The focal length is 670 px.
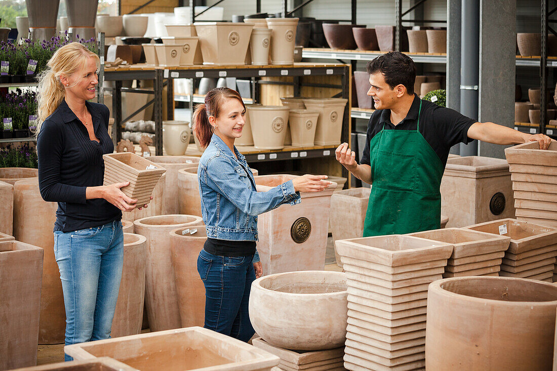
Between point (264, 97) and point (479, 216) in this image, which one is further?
point (264, 97)

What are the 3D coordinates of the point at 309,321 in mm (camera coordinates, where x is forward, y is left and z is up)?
(2271, -103, -458)

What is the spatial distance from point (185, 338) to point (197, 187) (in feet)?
7.55

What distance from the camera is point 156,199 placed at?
13.6 feet

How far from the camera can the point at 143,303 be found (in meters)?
3.53

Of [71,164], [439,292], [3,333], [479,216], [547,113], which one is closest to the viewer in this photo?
[439,292]

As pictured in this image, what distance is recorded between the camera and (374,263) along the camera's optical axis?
216 cm

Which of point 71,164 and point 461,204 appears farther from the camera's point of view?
point 461,204

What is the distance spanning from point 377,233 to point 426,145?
1.38 feet

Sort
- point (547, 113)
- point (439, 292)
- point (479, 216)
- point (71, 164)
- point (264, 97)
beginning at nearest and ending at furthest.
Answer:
1. point (439, 292)
2. point (71, 164)
3. point (479, 216)
4. point (547, 113)
5. point (264, 97)

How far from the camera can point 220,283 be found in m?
2.50

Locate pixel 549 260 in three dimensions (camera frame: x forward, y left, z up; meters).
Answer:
(2.52, -1.02, -0.28)

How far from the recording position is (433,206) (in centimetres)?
274

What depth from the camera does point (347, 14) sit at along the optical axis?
31.0 feet

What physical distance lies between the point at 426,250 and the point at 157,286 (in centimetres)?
197

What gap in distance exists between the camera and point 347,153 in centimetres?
260

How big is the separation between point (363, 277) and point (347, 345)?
256 millimetres

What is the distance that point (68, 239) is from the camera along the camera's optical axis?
246 cm

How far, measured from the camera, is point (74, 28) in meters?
5.27

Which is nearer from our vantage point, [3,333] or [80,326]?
[80,326]

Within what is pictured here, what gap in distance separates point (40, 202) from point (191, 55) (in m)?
2.22

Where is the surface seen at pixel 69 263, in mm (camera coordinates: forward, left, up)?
(2455, 762, -285)

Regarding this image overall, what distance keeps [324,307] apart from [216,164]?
64 centimetres
